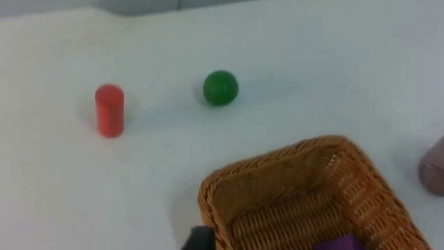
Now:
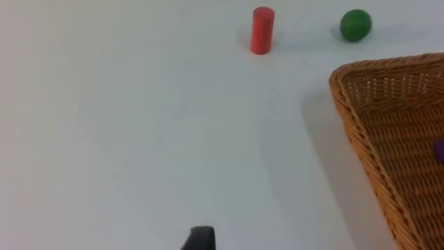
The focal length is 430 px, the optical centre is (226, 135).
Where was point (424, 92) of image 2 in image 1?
[299, 180]
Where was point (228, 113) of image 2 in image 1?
[74, 238]
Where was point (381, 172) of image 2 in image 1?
out of view
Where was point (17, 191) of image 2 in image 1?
out of view
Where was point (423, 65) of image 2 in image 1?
[297, 159]
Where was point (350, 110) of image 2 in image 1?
[224, 244]
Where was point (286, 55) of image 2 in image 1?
[143, 133]
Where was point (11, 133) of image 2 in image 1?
out of view
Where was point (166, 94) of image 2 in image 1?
out of view
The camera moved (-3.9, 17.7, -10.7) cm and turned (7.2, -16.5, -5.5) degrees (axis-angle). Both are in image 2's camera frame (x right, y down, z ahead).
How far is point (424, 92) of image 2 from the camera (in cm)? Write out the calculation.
Match in image 1: (299, 180)
Lens distortion: small
Corrected for the turn = (299, 180) rotated by (-7.2, 16.5, 5.5) degrees = (432, 257)
Shift in y = 257 − 92 = 165 px
Pixels from centre = 257 − 135 = 122 px
Depth = (focal length × move down − pixels from centre × move ahead) ÷ shift = (430 × 17.7 − 122 × (-10.7)) ÷ 165 = (7611 − (-1305.4)) ÷ 165 = 8916.4 ÷ 165 = 54.0 cm
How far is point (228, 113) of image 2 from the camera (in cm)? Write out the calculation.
Match in image 1: (74, 238)
Lens distortion: small
Corrected for the turn = (74, 238) rotated by (-7.2, 16.5, 5.5) degrees = (189, 280)
Shift in y = 280 − 113 = 167 px
Pixels from centre = 280 − 135 = 145 px
Depth = (focal length × move down − pixels from centre × move ahead) ÷ shift = (430 × 17.7 − 145 × (-10.7)) ÷ 167 = (7611 − (-1551.5)) ÷ 167 = 9162.5 ÷ 167 = 54.9 cm
